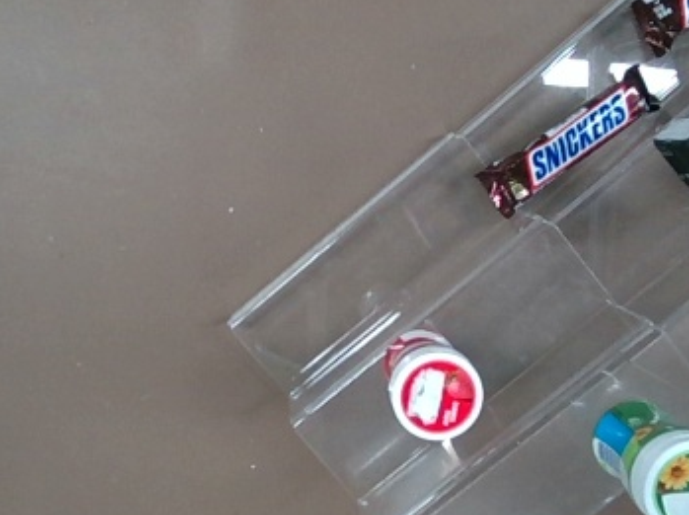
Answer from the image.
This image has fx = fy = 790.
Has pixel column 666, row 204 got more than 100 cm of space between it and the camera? no
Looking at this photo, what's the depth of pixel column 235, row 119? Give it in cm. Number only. 59.8
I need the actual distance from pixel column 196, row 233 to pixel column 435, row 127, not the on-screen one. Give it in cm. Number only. 20.1
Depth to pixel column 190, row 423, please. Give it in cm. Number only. 61.9
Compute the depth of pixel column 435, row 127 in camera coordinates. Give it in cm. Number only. 60.0
